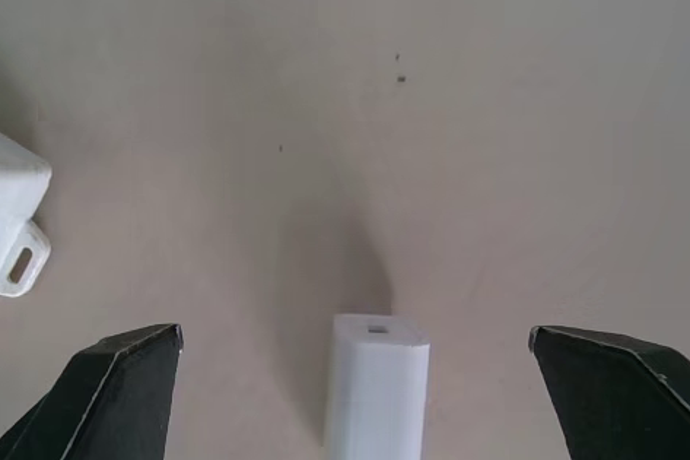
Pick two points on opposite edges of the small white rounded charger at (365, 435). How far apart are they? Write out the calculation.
True size: about 2.4 cm
Edge pixels: (324, 432), (421, 440)
Size in pixels = sqrt((421 - 324)^2 + (440 - 432)^2) = 97 px
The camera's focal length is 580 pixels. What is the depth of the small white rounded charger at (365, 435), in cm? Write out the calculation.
Distance from the camera = focal length * true size / size in pixels = 580 * 2.4 / 97 = 14.4 cm
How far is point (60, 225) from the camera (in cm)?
15.1
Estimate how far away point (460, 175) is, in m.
0.150
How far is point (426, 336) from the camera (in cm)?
14.3
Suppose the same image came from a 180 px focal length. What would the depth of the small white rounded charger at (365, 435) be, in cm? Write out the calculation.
Distance from the camera = focal length * true size / size in pixels = 180 * 2.4 / 97 = 4.5 cm
